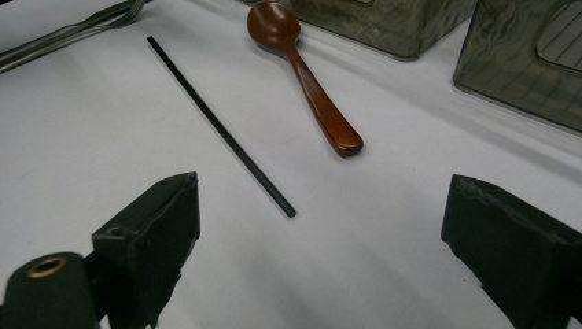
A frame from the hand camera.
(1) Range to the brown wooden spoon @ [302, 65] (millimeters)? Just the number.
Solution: 209
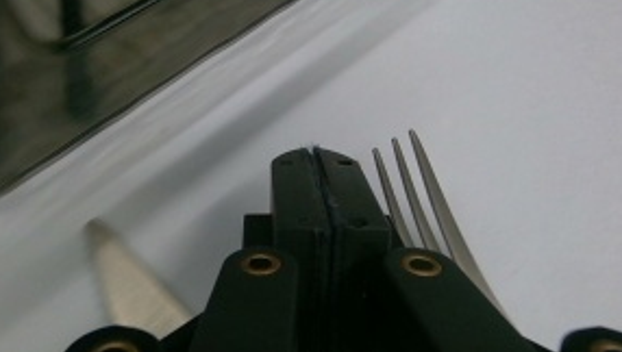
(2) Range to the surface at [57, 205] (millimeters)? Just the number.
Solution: 119
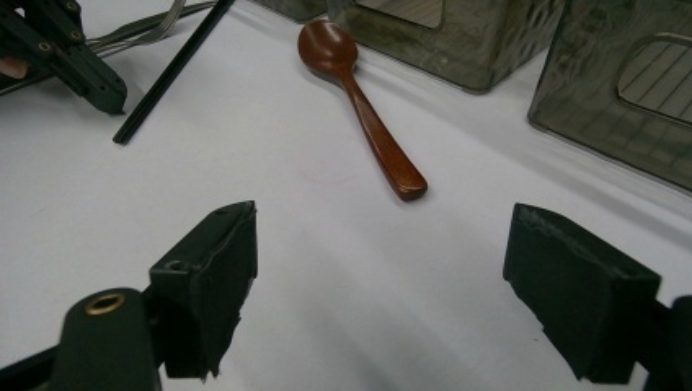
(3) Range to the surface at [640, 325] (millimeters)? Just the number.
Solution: 63
